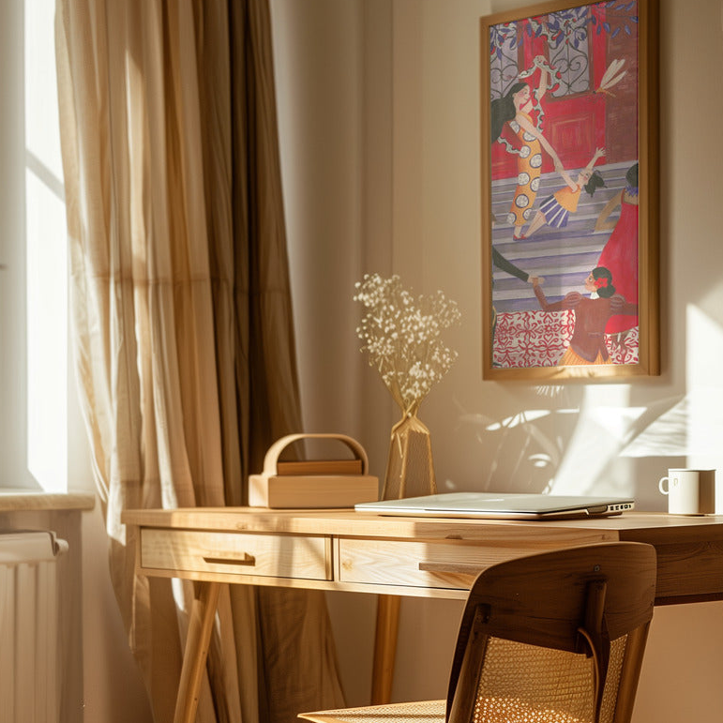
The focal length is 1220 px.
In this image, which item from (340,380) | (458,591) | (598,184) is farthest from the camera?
(340,380)

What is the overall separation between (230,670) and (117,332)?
737mm

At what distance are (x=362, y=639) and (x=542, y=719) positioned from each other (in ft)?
4.11

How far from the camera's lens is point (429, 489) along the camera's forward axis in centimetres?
244

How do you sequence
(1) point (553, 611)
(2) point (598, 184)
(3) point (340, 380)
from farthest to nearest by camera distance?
(3) point (340, 380) > (2) point (598, 184) > (1) point (553, 611)

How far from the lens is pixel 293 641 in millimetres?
2630

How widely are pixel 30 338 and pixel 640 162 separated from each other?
4.36ft

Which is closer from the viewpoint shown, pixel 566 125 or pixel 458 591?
pixel 458 591

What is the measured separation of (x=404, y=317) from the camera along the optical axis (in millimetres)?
2606

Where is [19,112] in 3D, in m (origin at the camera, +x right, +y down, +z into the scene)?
(-0.74, -0.54, 2.68)

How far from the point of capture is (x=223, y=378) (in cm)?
262

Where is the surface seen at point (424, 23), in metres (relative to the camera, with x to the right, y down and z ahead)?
(0.14, -0.75, 2.72)

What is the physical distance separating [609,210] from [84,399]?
111cm

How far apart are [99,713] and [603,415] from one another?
1.22 m

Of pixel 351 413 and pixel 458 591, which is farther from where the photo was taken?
pixel 351 413

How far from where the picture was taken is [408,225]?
2.72m

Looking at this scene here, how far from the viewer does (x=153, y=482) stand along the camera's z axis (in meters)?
2.49

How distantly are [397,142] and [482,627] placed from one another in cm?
155

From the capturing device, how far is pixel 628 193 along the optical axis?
92.5 inches

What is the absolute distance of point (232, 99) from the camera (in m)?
2.74

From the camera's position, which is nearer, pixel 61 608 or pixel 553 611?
pixel 553 611

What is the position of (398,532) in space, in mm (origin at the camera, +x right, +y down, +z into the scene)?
(59, 276, 1963)

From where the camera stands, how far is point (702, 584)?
5.94 ft
